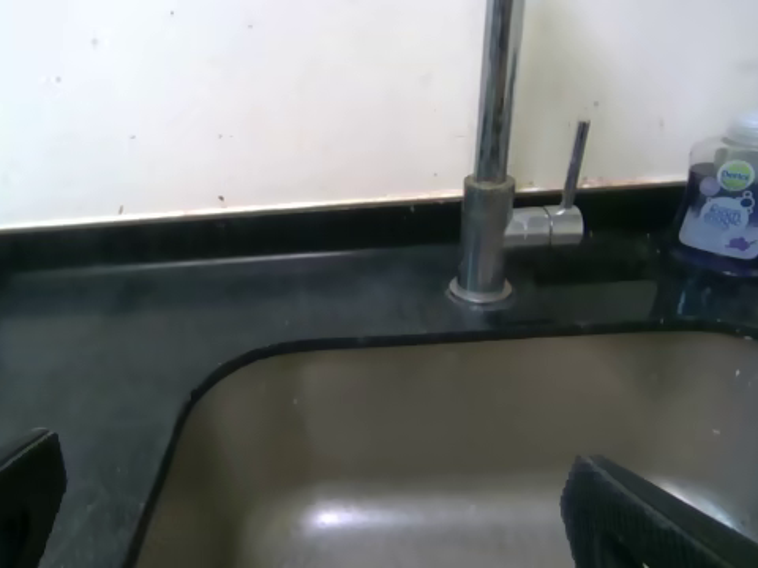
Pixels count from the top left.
(1) Quick one: is the faucet leftward of the tool tip?
Solution: nope
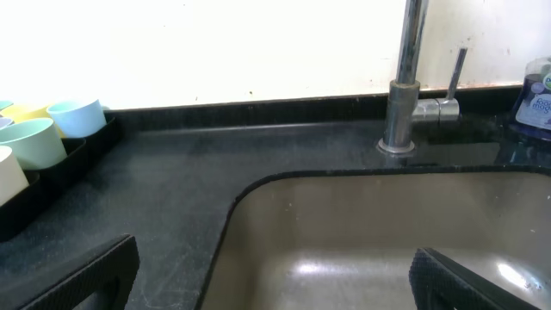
(2) Quick one: is the faucet leftward of the tool tip?
Solution: nope
